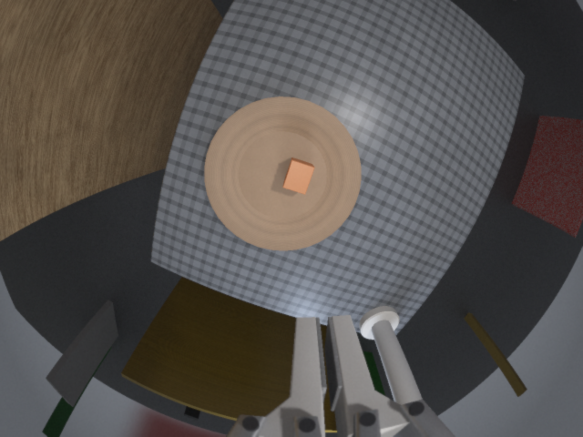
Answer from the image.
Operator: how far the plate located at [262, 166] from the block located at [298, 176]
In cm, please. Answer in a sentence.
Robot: It's about 6.6 cm.
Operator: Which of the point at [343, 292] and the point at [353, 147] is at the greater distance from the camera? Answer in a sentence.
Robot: The farther one is the point at [343, 292].
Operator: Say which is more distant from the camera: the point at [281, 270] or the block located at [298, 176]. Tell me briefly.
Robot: The point at [281, 270].
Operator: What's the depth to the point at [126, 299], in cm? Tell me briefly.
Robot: 145.4 cm from the camera.
